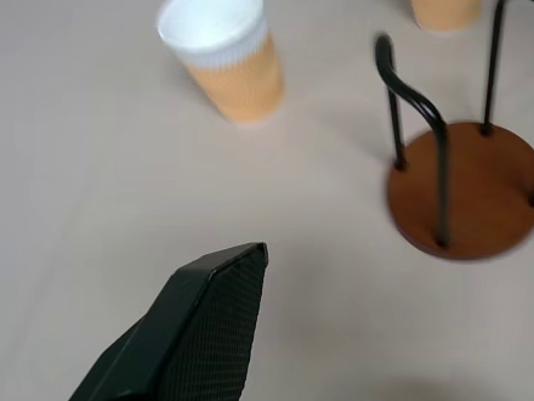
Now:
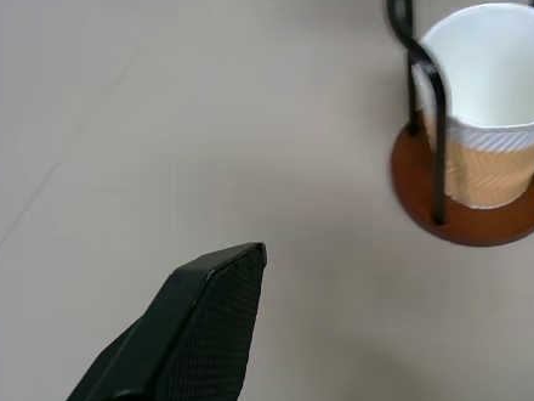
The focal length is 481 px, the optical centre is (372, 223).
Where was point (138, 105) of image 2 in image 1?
[131, 184]
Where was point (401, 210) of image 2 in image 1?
[401, 241]
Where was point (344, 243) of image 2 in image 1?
[354, 280]
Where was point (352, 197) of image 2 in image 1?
[353, 236]
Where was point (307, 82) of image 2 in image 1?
[290, 137]
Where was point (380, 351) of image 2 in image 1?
[410, 374]
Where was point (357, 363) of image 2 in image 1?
[391, 390]
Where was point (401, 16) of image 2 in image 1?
[383, 70]
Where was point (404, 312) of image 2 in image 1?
[424, 334]
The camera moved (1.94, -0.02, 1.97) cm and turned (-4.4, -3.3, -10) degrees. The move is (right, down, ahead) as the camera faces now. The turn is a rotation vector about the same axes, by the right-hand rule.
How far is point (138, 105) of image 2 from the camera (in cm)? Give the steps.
Match in image 1: (131, 184)
Lens distortion: small
Without the rotation = (131, 184) rotated by (4.4, 3.3, 10) degrees = (175, 110)
Shift in x = 175 − 138 = 37 px
Pixels from centre = 175 − 372 = -197 px
Depth = (focal length × move right − pixels from centre × move ahead) / shift = (481 × 1.94 − (-197) × 1.97) / 37 = (933.14 − (-388.09)) / 37 = 1321.23 / 37 = 35.7 cm
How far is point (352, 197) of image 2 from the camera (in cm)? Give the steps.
Match in image 1: (353, 236)
Lens distortion: small
Without the rotation = (353, 236) rotated by (4.4, 3.3, 10) degrees = (382, 198)
Shift in x = 382 − 352 = 30 px
Pixels from centre = 382 − 372 = 10 px
Depth = (focal length × move right − pixels from centre × move ahead) / shift = (481 × 1.94 − 10 × 1.97) / 30 = (933.14 − 19.7) / 30 = 913.44 / 30 = 30.4 cm
